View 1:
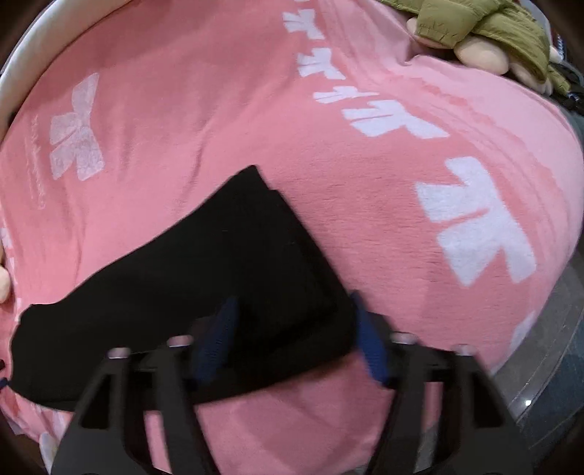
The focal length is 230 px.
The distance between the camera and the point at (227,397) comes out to 94 mm.
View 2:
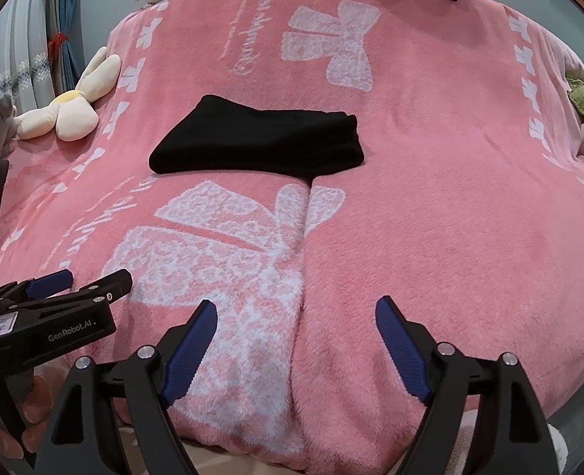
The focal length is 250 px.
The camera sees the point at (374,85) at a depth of 428 mm.
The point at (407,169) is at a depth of 273 mm.
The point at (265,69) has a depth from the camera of 452 mm.
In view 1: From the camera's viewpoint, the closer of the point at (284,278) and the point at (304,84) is the point at (284,278).
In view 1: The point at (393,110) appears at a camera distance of 205 mm.
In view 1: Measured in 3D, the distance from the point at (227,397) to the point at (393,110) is 295 mm.
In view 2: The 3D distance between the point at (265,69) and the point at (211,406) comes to 579 mm.
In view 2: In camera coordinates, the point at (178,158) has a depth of 301 mm.
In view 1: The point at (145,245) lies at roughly 183 mm from the camera.
